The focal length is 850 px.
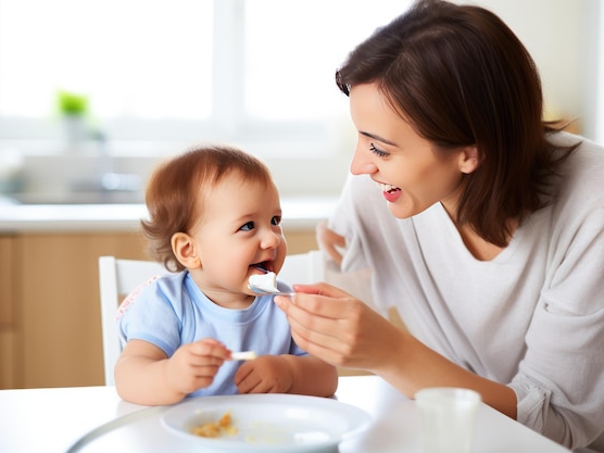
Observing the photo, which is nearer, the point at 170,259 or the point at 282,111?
the point at 170,259

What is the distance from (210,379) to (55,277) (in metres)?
1.43

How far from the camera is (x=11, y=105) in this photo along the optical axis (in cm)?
323

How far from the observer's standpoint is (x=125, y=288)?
1538mm

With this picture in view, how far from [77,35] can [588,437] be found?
2508mm

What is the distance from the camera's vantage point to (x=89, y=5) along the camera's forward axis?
326 centimetres

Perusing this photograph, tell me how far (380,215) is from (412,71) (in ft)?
1.42

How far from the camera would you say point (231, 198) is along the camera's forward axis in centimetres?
128

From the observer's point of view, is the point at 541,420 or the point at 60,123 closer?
the point at 541,420

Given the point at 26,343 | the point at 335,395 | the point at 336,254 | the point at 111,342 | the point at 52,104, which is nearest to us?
the point at 335,395

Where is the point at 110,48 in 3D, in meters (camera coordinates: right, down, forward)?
(-0.74, -0.68, 3.29)

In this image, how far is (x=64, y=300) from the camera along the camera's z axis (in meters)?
2.40

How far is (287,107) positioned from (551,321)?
224 centimetres

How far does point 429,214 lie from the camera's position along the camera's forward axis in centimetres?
162

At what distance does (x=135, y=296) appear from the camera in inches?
51.4

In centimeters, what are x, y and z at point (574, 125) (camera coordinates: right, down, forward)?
(101, -37, 316)

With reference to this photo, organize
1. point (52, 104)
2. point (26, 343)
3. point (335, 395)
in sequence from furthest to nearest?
point (52, 104) > point (26, 343) > point (335, 395)

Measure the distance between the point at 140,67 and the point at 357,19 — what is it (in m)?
0.88

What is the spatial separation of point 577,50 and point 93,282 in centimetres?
202

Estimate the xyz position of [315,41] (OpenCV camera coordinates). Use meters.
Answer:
(0.05, -0.74, 3.43)

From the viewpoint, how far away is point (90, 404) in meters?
1.13

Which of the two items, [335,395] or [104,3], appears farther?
[104,3]

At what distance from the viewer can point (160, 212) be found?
132 centimetres
